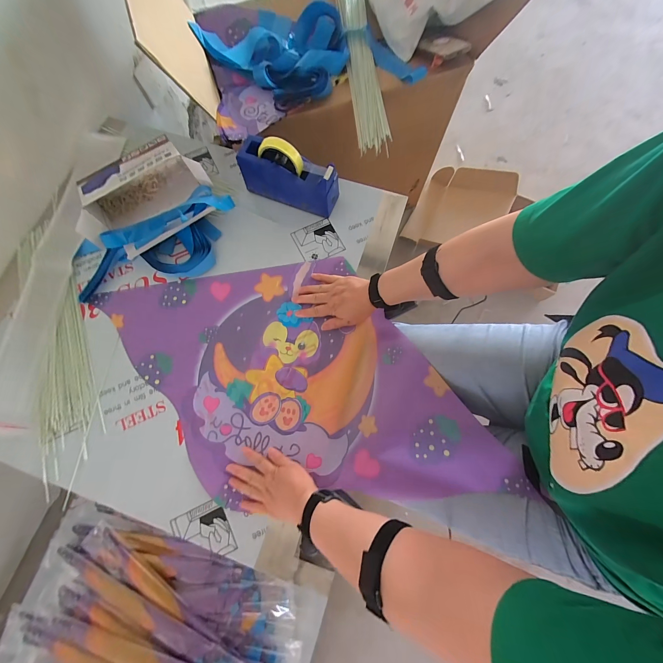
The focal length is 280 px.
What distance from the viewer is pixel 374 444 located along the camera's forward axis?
48.2cm

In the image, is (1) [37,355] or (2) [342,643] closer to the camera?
(1) [37,355]

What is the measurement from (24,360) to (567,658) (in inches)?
33.99

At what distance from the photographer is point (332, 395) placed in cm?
54.3

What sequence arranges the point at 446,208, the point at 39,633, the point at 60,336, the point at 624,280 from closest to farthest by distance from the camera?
the point at 624,280, the point at 60,336, the point at 39,633, the point at 446,208

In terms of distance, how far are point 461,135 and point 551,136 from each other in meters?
0.363

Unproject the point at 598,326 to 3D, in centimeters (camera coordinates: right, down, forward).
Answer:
(25.0, -0.5, 26.3)

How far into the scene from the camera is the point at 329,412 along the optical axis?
53.4cm

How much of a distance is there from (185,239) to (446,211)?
0.975 m

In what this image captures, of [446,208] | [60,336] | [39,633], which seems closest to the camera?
[60,336]

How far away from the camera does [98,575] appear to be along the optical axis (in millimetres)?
725

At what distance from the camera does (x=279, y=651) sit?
0.712 metres

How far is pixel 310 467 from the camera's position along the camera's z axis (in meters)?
0.505

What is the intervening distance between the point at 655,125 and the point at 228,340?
1.926 m

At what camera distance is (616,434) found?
0.209 meters

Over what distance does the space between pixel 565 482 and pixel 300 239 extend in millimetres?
569

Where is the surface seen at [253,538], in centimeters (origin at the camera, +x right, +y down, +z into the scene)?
(-13.5, 35.7, 48.5)

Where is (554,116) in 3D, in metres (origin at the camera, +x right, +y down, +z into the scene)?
(0.927, -0.897, 1.171)

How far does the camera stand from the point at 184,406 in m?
0.536

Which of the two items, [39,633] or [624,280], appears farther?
[39,633]

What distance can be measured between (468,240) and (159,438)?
2.007ft

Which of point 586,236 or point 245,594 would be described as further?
point 245,594

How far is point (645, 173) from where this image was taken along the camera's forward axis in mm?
213
